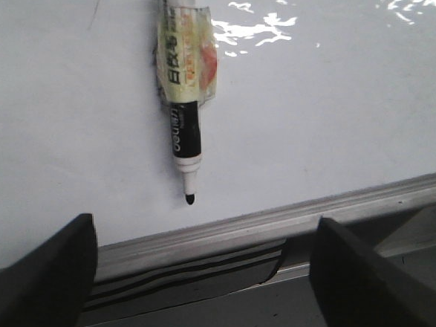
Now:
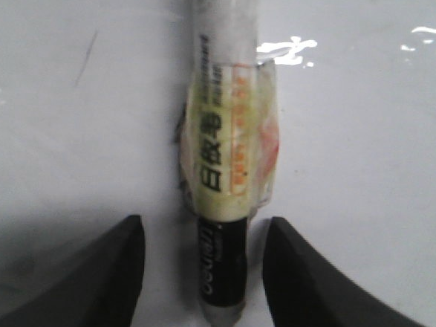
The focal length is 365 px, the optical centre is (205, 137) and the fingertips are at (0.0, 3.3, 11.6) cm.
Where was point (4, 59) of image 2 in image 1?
[43, 13]
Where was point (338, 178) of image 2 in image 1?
[258, 84]
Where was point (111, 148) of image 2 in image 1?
[112, 69]
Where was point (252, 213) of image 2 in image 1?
[201, 102]
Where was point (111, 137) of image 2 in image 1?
[113, 62]
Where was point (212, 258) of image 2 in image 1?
[178, 127]
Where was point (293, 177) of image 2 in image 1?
[229, 86]
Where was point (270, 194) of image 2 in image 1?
[213, 94]
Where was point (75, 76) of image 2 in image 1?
[88, 24]
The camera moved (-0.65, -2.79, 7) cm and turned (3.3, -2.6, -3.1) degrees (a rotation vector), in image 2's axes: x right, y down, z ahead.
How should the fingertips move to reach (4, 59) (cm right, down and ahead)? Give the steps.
Same point in image 1: (43, 13)
Lens distortion: small
Without the rotation = (43, 13) rotated by (-3.3, 2.6, 3.1) degrees = (71, 30)
Parallax in x = 71 - 4 = 67 px
Pixels from centre = 71 - 205 = -134 px
Depth = (focal length · move right - pixels from centre · move ahead) / parallax = (365 · (-0.65) - (-134) · 7) / 67 = (-237.25 - (-938)) / 67 = 700.75 / 67 = 10.5 cm
Right of the camera = (x - centre x) · depth / focal length = (4 - 205) · 10.5 / 365 = -5.8 cm
Down from the camera = (y - centre y) · depth / focal length = (59 - 137) · 10.5 / 365 = -2.2 cm
From the fingertips = (right, down, depth) - fingertips = (-5.8, -2.2, 10.5) - (0.0, 3.3, 11.6) = (-5.8, -5.5, -1.1) cm
Is that point where the fingertips would close? no
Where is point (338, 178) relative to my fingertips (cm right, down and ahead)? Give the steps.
Same point in image 1: (258, 84)
Lens distortion: small
Without the rotation = (258, 84) rotated by (-3.3, 2.6, 3.1) degrees = (277, 108)
Parallax in y = 108 - 178 = -70 px
Pixels from centre = 108 - 137 = -29 px
Depth = (focal length · move down - pixels from centre · move ahead) / parallax = (365 · (-2.79) - (-29) · 7) / (-70) = (-1018.35 - (-203)) / (-70) = -815.35 / (-70) = 11.6 cm
Right of the camera = (x - centre x) · depth / focal length = (338 - 205) · 11.6 / 365 = 4.2 cm
Down from the camera = (y - centre y) · depth / focal length = (178 - 137) · 11.6 / 365 = 1.3 cm
From the fingertips = (right, down, depth) - fingertips = (4.2, 1.3, 11.6) - (0.0, 3.3, 11.6) = (4.2, -2.0, 0.0) cm
Is that point where the fingertips would close? no
